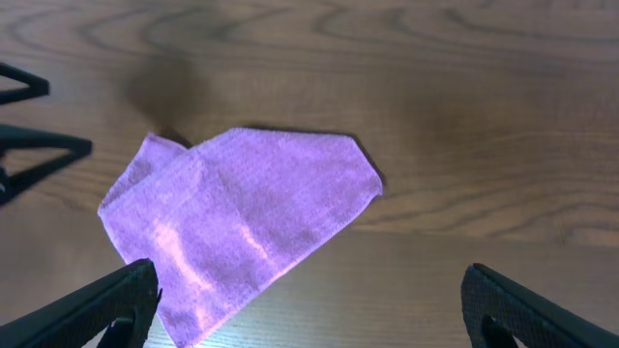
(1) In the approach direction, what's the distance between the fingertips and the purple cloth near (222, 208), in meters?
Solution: 0.215 m.
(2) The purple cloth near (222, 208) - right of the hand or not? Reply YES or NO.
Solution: NO.
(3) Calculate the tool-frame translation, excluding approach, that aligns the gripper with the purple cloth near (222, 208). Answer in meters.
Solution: Left by 0.090 m / down by 0.102 m.
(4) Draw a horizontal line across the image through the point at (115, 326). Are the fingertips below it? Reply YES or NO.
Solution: NO.
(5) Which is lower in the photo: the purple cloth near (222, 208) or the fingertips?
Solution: The fingertips.
